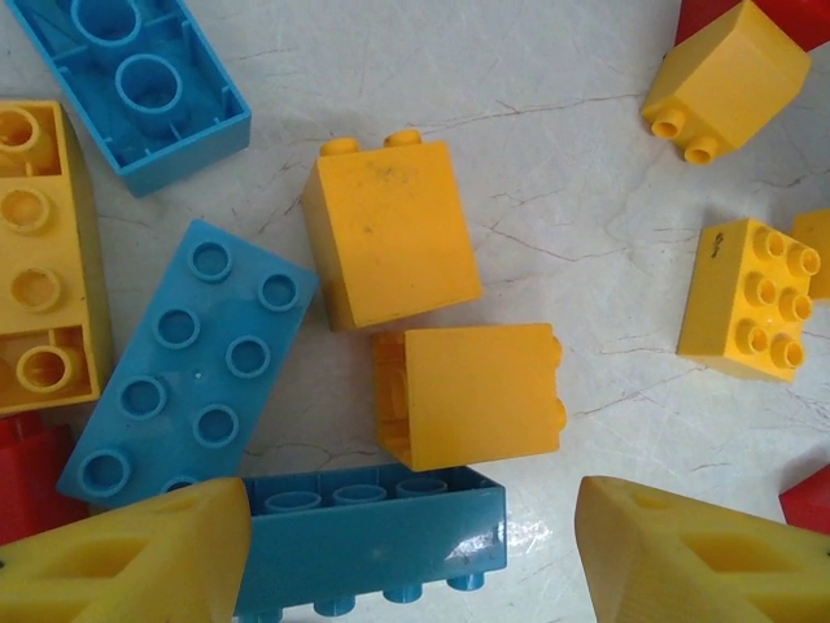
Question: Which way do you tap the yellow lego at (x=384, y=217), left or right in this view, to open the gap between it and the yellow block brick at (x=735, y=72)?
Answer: Left

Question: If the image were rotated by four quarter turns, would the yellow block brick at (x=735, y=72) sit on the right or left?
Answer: Right

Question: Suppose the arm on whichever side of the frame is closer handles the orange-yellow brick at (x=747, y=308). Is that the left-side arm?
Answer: No

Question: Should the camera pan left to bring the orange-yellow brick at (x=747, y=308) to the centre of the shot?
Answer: No

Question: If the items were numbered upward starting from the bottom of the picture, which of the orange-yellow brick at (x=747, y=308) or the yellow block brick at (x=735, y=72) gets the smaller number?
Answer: The orange-yellow brick

